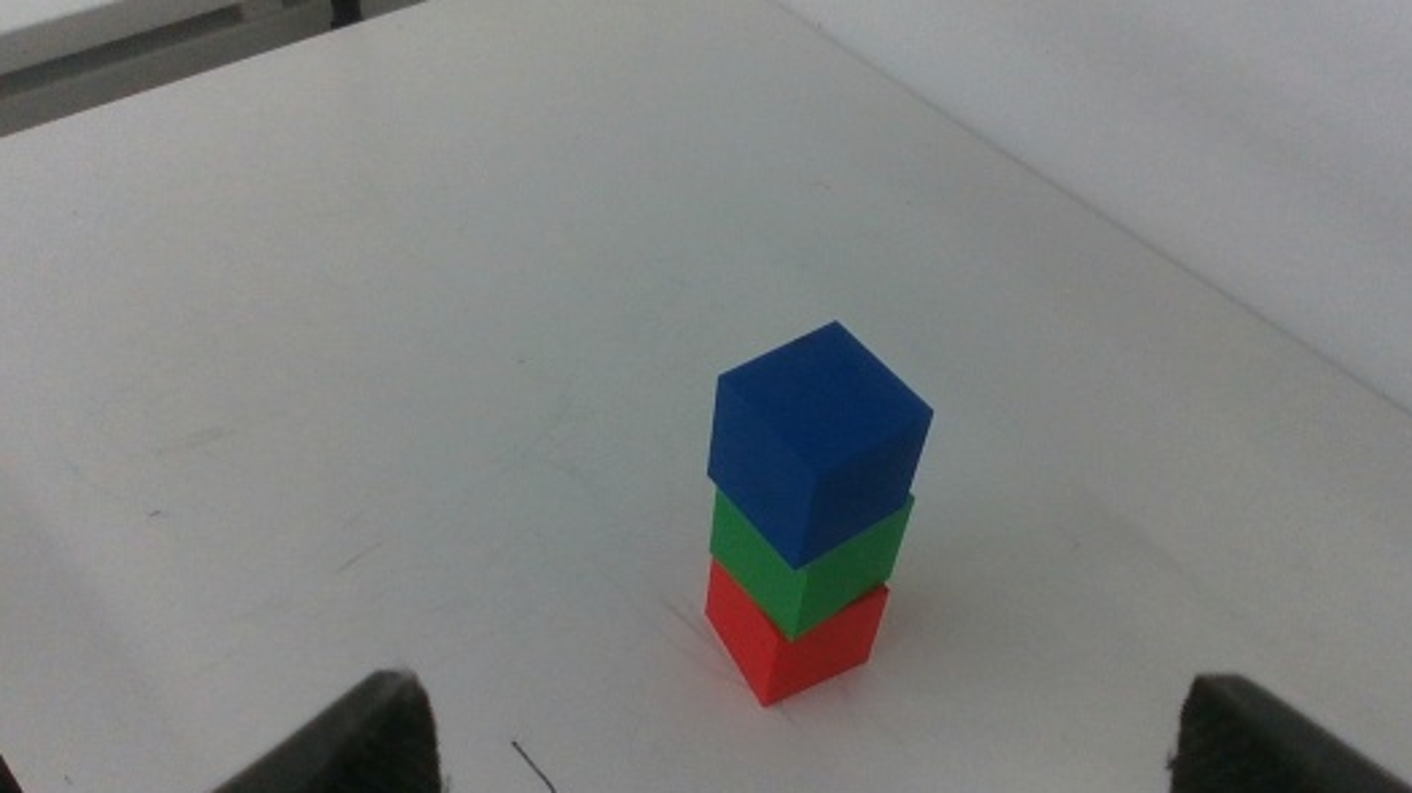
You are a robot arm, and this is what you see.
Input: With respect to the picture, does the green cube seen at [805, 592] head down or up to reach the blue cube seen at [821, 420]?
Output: Up.
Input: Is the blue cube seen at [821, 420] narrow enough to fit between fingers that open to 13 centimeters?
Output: Yes.
